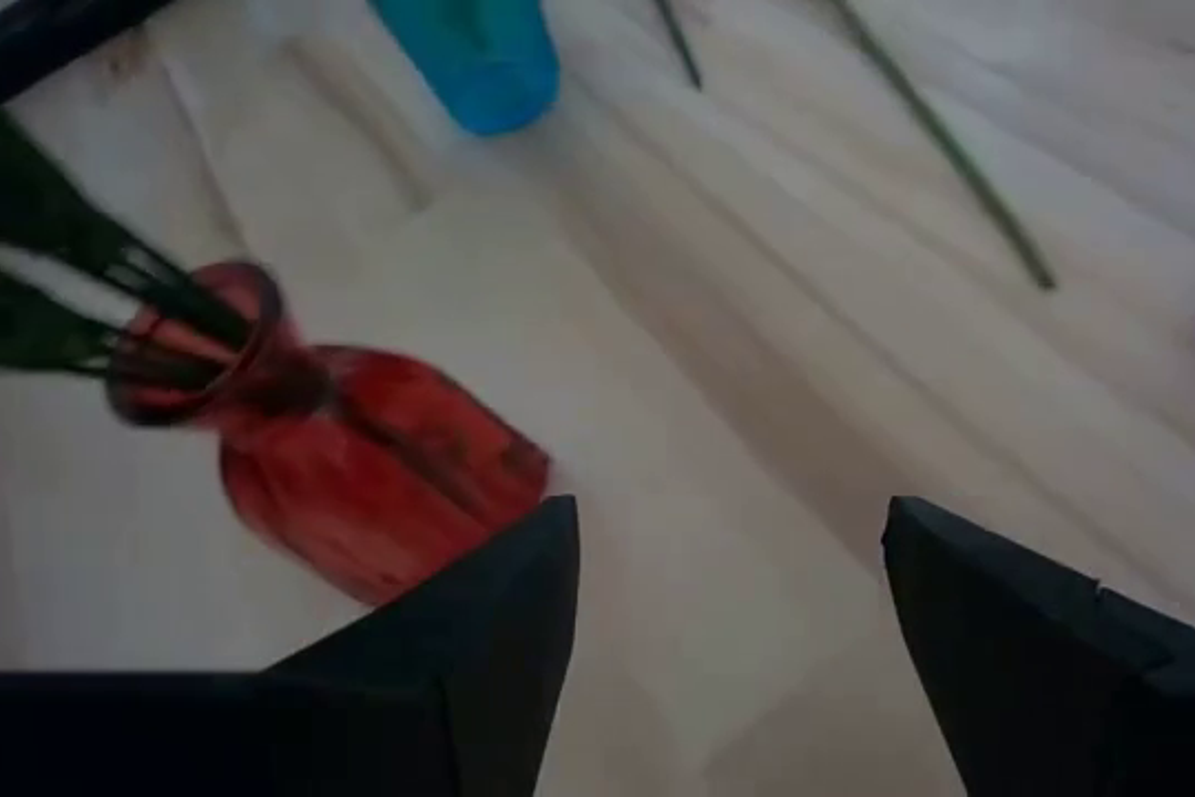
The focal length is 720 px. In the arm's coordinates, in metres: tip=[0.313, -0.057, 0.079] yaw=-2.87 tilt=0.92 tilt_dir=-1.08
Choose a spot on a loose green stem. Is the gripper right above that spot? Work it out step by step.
Loose green stem: at (943, 142)
Going straight down, the gripper lands at: (808, 647)
Offset right in the picture: about 0.063 m
Offset up in the picture: about 0.170 m
Picture right, in the arm's axes = (cos(yaw), sin(yaw)) = (cos(-2.87), sin(-2.87)) = (-0.963, -0.268)
Picture up, in the arm's axes = (-sin(yaw), cos(yaw)) = (0.268, -0.963)
Move = offset right * picture right + offset up * picture up = 0.063 * (-0.963, -0.268) + 0.170 * (0.268, -0.963) = (-0.015, -0.181) m
Target = tip + move = (0.313, -0.057) + (-0.015, -0.181) = (0.298, -0.238) m
Distance to move = sqrt((-0.015)^2 + (-0.181)^2) = 0.182 m
Lined up (within 0.02 m)? 0.182 >= 0.02, so no
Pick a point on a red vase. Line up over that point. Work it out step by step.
Red vase: at (359, 468)
Going straight down, the gripper lands at: (808, 647)
Offset right in the picture: about -0.088 m
Offset up in the picture: about 0.029 m
Picture right, in the arm's axes = (cos(yaw), sin(yaw)) = (cos(-2.87), sin(-2.87)) = (-0.963, -0.268)
Picture up, in the arm's axes = (-sin(yaw), cos(yaw)) = (0.268, -0.963)
Move = offset right * picture right + offset up * picture up = -0.088 * (-0.963, -0.268) + 0.029 * (0.268, -0.963) = (0.093, -0.004) m
Target = tip + move = (0.313, -0.057) + (0.093, -0.004) = (0.406, -0.061) m
Distance to move = sqrt(0.093^2 + (-0.004)^2) = 0.093 m
Already lined up (within 0.02 m)? 0.093 >= 0.02, so no
